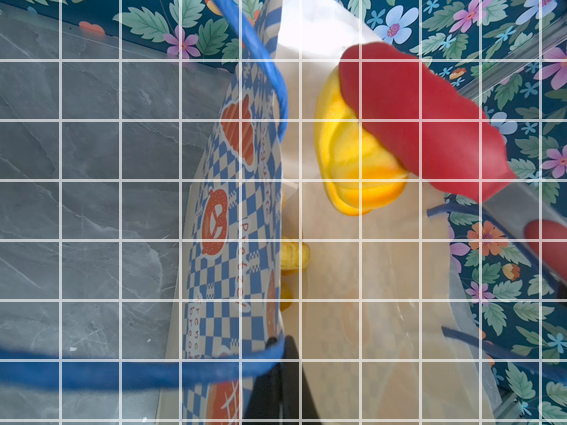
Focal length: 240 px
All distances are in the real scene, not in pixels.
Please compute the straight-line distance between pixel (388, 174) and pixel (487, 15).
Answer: 58.1 centimeters
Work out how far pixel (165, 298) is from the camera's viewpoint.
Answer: 30.0 centimeters
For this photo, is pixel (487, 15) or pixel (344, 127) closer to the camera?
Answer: pixel (344, 127)
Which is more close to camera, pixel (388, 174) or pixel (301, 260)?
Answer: pixel (388, 174)
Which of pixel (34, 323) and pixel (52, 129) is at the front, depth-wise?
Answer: pixel (34, 323)
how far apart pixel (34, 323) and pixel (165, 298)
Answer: 12.1 centimeters
